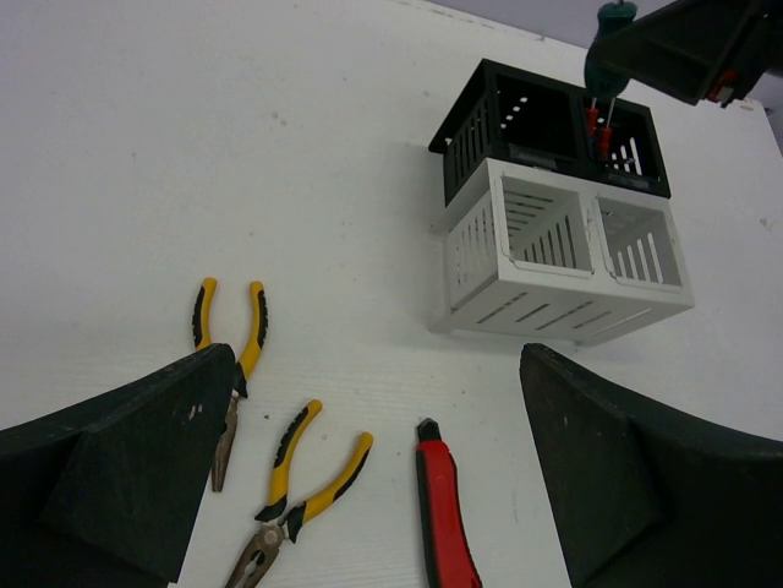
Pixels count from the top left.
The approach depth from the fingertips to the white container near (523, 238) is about 25 centimetres.
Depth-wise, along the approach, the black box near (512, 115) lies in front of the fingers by 34 centimetres.
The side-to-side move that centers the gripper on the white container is 13 centimetres right.
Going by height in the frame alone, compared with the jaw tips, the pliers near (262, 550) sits lower.
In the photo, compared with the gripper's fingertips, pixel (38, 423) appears lower.
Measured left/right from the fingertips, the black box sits 12 centimetres right.
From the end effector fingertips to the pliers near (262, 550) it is 26 centimetres.
